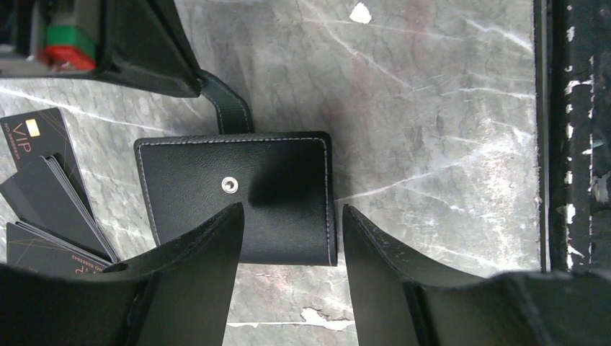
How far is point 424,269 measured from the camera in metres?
0.07

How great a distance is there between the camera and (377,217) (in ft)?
0.56

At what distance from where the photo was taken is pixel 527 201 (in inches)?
6.04

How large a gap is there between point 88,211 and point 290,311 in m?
0.15

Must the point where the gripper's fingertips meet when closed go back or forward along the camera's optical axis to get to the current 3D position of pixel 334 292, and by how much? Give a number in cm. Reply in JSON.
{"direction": "forward", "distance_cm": 4.0}

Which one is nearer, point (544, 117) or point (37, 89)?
point (544, 117)

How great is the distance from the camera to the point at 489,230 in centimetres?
16.1

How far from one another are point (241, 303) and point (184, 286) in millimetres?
142

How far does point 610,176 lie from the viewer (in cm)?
14.2

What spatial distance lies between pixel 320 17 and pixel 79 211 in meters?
0.20

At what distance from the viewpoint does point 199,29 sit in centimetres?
16.7

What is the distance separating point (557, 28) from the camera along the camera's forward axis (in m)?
0.13

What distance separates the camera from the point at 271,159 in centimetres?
15.6

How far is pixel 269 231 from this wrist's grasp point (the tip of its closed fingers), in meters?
0.03

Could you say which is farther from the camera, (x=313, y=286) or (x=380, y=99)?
(x=313, y=286)

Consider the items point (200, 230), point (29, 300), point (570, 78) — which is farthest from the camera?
point (570, 78)

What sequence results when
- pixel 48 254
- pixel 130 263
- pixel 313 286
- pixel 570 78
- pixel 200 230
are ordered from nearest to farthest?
pixel 130 263
pixel 200 230
pixel 570 78
pixel 313 286
pixel 48 254

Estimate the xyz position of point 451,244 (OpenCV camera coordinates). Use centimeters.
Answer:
(7.9, 3.8, 16.7)

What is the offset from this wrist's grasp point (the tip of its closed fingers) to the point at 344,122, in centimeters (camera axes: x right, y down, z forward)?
(2.7, -4.5, 1.4)

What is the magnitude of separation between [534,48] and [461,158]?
0.06m

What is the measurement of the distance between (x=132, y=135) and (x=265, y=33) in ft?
0.34

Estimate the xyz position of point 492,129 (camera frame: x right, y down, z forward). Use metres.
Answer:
(0.091, -0.022, 0.149)

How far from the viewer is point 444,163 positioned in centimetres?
15.7

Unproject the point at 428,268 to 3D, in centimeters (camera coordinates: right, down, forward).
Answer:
(3.0, 2.3, 7.6)

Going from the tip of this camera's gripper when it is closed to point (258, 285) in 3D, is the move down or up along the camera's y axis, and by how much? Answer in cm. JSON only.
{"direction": "down", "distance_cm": 5.4}

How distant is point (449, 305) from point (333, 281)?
0.490 feet

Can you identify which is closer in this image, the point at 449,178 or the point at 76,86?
the point at 449,178
